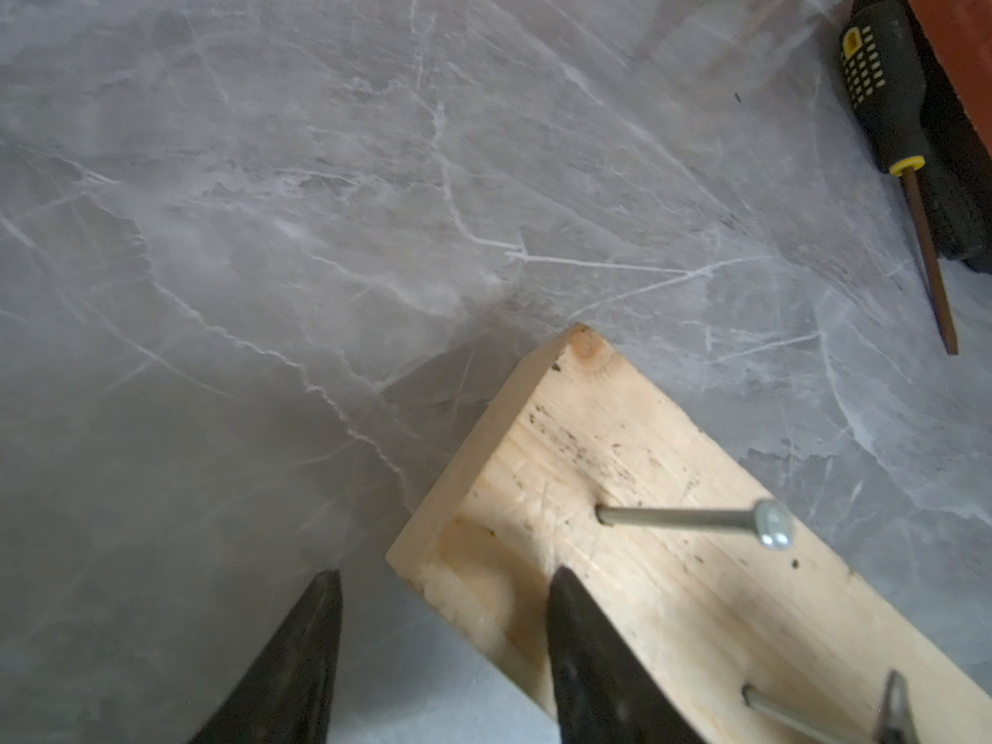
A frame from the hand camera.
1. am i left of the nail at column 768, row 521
Yes.
